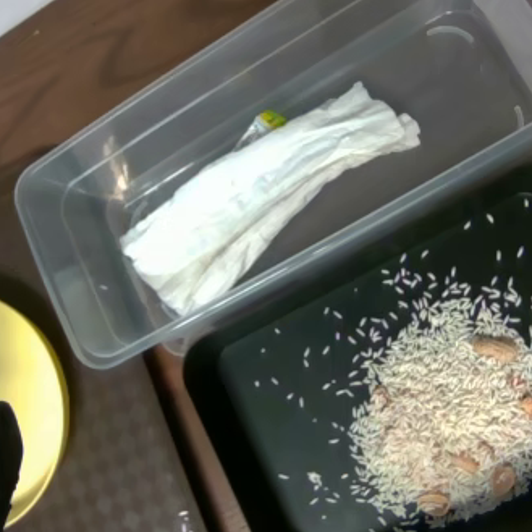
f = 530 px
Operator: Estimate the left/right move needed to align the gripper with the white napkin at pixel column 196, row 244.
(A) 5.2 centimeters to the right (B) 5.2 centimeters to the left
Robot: (B) 5.2 centimeters to the left
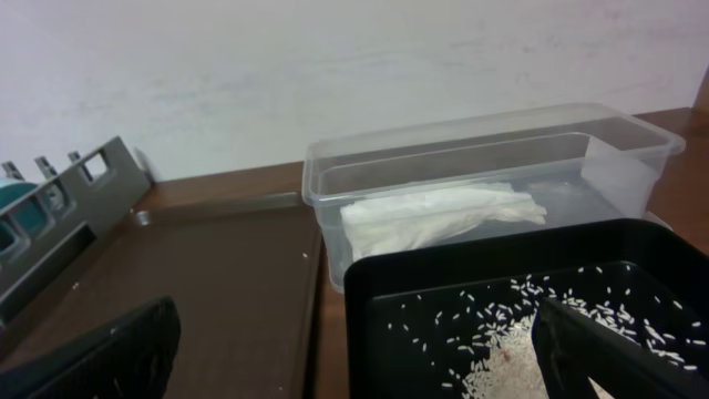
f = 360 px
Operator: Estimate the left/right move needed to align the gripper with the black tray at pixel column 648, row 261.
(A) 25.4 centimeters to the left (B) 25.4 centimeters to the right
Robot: (B) 25.4 centimeters to the right
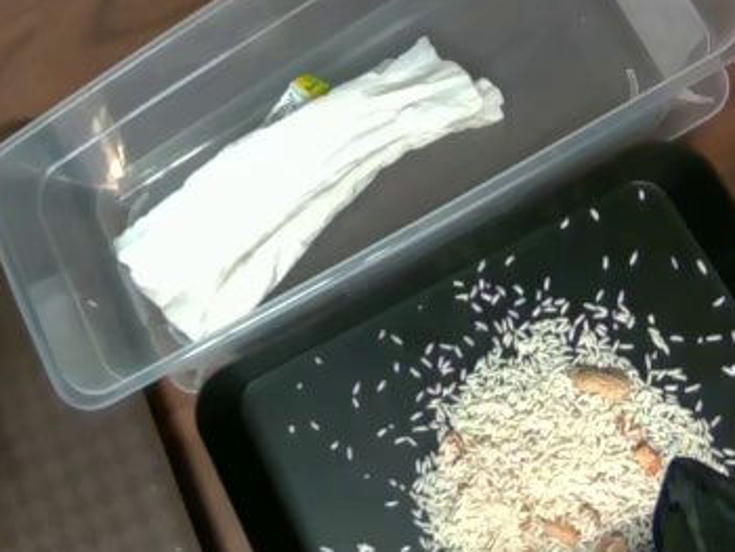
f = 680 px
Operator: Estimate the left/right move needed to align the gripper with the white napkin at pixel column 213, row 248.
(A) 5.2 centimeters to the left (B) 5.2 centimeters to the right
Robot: (A) 5.2 centimeters to the left
